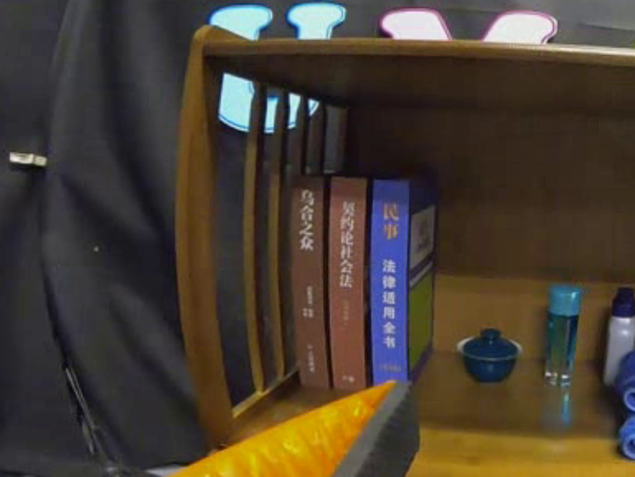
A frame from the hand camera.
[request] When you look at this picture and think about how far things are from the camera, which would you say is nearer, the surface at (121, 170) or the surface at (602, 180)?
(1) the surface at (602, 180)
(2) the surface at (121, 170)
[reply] 1
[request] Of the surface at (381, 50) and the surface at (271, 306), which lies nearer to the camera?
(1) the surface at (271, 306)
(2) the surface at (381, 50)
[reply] 2
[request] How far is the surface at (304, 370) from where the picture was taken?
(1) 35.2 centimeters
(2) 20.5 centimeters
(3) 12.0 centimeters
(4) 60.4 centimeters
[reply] 4
